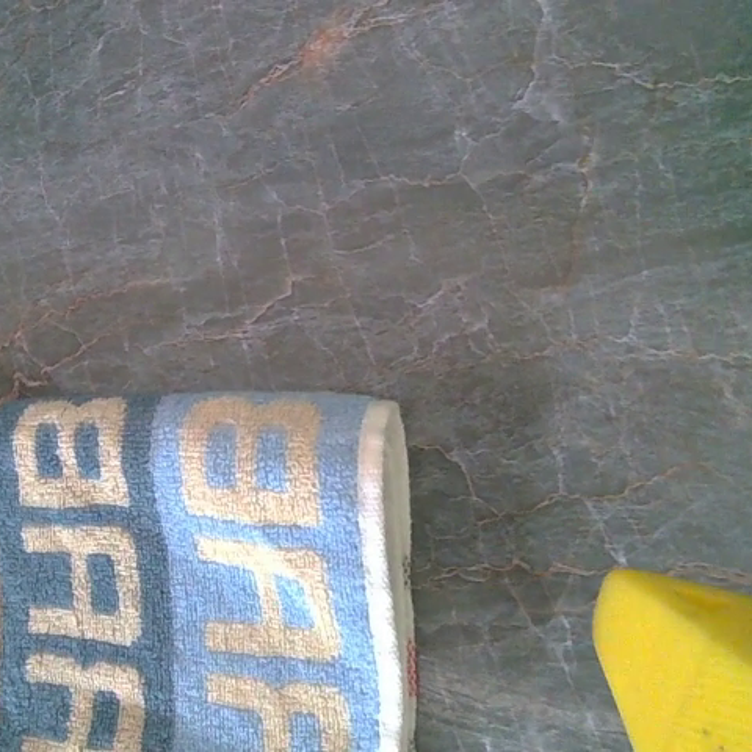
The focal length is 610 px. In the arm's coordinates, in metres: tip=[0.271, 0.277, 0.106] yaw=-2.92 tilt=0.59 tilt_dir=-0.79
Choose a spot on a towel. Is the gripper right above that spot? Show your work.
Towel: at (187, 563)
Spot straight below the gripper: (369, 524)
Error right in the image ≈ -0.055 m
Error up in the image ≈ -0.016 m
Image right, in the arm's axes = (cos(yaw), sin(yaw)) = (cos(-2.92), sin(-2.92)) = (-0.976, -0.220)
Image up, in the arm's axes = (-sin(yaw), cos(yaw)) = (0.220, -0.976)
Move = error right × image right + error up × image up = -0.055 × (-0.976, -0.220) + (-0.016) × (0.220, -0.976) = (0.050, 0.028) m
Goal = tip + move = (0.271, 0.277) + (0.050, 0.028) = (0.321, 0.305) m
Distance to move = √(0.050² + 0.028²) = 0.057 m
Lined up (within 0.02 m)? 0.057 ≥ 0.02, so no
